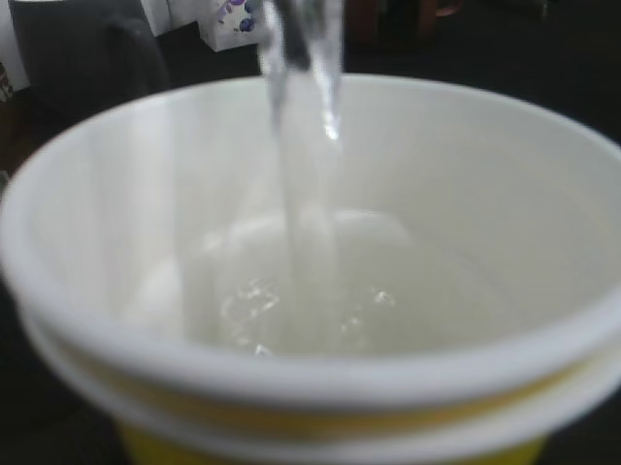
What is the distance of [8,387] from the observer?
0.164 meters
